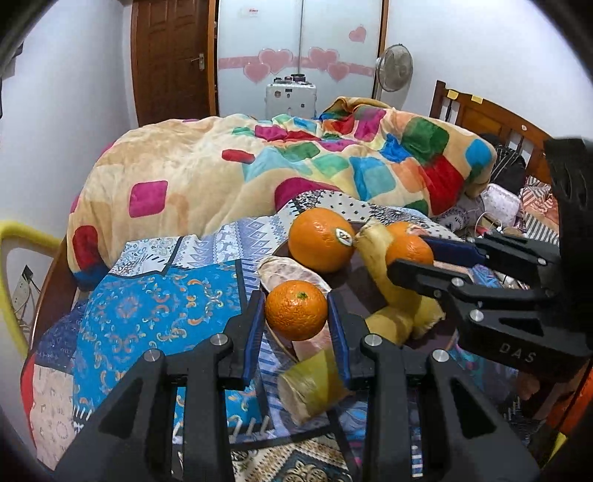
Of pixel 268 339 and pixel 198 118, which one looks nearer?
pixel 268 339

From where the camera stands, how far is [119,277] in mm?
252

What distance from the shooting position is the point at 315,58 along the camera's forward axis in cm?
146.6

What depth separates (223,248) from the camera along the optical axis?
13.45 inches

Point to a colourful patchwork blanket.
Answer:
(297, 167)

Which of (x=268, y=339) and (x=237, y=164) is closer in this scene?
(x=268, y=339)

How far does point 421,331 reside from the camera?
0.485 ft

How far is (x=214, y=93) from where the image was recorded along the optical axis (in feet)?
4.77

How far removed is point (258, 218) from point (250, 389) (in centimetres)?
27.3

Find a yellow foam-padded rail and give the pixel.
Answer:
(6, 296)

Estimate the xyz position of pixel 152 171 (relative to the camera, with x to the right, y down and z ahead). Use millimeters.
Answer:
(-323, -150, 419)

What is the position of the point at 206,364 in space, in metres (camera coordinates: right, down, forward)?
(-0.030, 0.042, 0.063)

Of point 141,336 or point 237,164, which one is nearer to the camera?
point 141,336

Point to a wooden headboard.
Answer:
(493,119)

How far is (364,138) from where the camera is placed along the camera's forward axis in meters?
0.75

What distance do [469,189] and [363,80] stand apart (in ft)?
5.55

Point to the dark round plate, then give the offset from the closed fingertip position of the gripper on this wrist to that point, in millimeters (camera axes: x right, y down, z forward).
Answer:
(356, 293), offset (57, 18, 79)

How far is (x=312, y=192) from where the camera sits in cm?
37.5

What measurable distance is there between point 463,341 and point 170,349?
0.687 feet

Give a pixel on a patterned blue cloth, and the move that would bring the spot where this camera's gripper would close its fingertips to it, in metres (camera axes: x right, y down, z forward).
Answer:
(148, 312), offset (-0.147, 0.038, 0.052)

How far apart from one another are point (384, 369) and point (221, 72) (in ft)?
6.57

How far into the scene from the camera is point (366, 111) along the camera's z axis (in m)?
0.77
